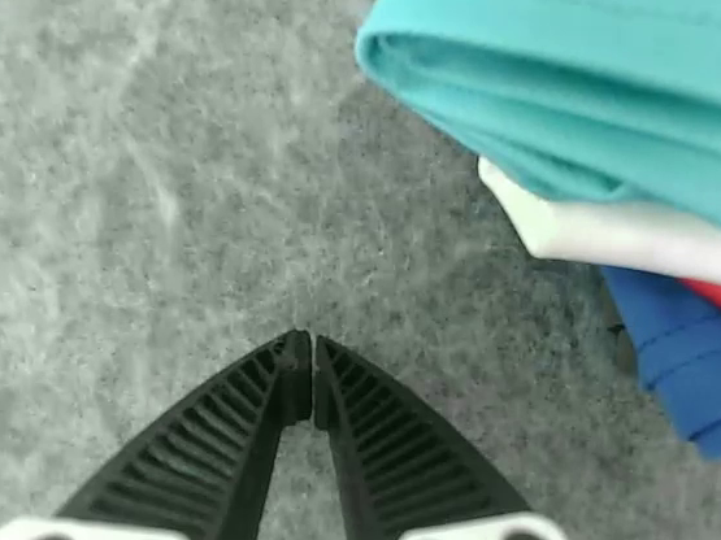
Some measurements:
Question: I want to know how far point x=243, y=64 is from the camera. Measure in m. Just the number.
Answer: 0.136

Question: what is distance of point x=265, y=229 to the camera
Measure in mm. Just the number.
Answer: 133

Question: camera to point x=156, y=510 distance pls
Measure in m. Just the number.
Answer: 0.082

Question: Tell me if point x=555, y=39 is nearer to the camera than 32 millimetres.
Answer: no

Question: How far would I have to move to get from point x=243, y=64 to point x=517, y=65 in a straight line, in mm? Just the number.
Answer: 78

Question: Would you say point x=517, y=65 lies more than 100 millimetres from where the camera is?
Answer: no

